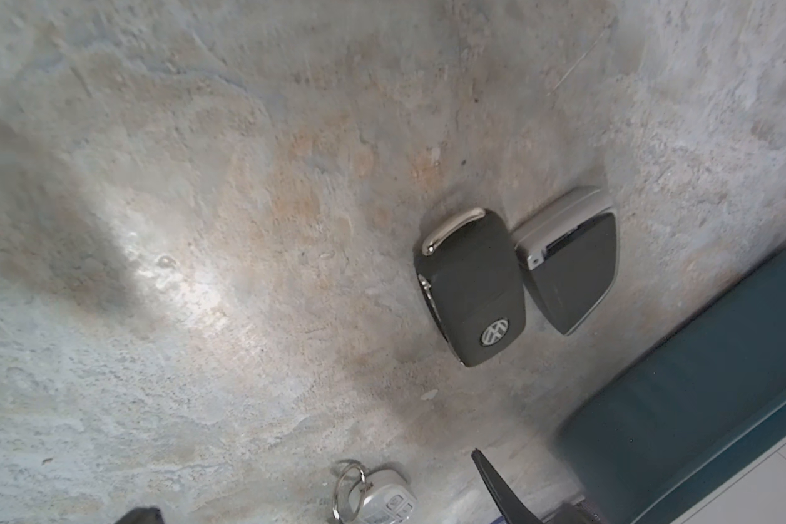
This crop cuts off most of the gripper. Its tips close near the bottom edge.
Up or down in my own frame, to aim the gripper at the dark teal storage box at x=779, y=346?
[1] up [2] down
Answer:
2
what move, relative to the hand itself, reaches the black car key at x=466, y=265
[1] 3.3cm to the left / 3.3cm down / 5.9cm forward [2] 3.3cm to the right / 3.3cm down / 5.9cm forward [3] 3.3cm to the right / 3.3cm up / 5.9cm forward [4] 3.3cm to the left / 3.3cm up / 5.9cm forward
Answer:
3
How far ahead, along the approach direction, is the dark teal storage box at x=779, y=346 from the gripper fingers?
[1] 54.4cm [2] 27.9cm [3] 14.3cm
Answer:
3
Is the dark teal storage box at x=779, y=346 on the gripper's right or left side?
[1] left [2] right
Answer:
2
